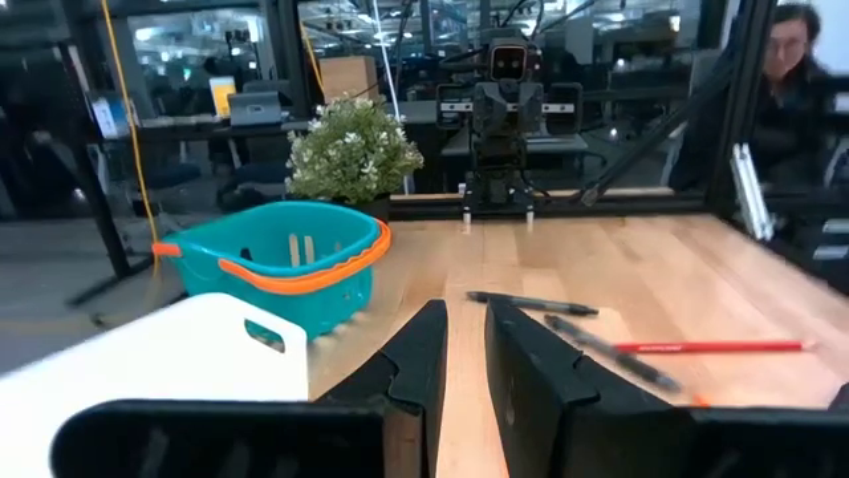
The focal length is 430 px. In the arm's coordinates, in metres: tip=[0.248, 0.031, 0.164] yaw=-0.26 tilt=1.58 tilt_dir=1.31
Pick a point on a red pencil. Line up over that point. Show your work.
Red pencil: at (771, 345)
Spot straight below the gripper: below the picture
Error right in the picture ≈ 0.281 m
Error up in the picture ≈ 0.227 m
Picture right, in the arm's axes = (cos(yaw), sin(yaw)) = (cos(-0.26), sin(-0.26)) = (0.966, -0.257)
Picture up, in the arm's axes = (-sin(yaw), cos(yaw)) = (0.257, 0.966)
Move = error right × picture right + error up × picture up = 0.281 × (0.966, -0.257) + 0.227 × (0.257, 0.966) = (0.330, 0.147) m
Goal = tip + move = (0.248, 0.031) + (0.330, 0.147) = (0.578, 0.178) m
Distance to move = √(0.330² + 0.147²) = 0.361 m
Lined up already (within 0.02 m)? 0.361 ≥ 0.02, so no
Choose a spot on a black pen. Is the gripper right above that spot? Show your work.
Black pen: at (638, 367)
Spot straight below the gripper: below the picture
Error right in the picture ≈ 0.152 m
Error up in the picture ≈ 0.201 m
Picture right, in the arm's axes = (cos(yaw), sin(yaw)) = (cos(-0.26), sin(-0.26)) = (0.966, -0.257)
Picture up, in the arm's axes = (-sin(yaw), cos(yaw)) = (0.257, 0.966)
Move = error right × picture right + error up × picture up = 0.152 × (0.966, -0.257) + 0.201 × (0.257, 0.966) = (0.198, 0.155) m
Goal = tip + move = (0.248, 0.031) + (0.198, 0.155) = (0.446, 0.186) m
Distance to move = √(0.198² + 0.155²) = 0.251 m
Lined up (within 0.02 m)? 0.251 ≥ 0.02, so no
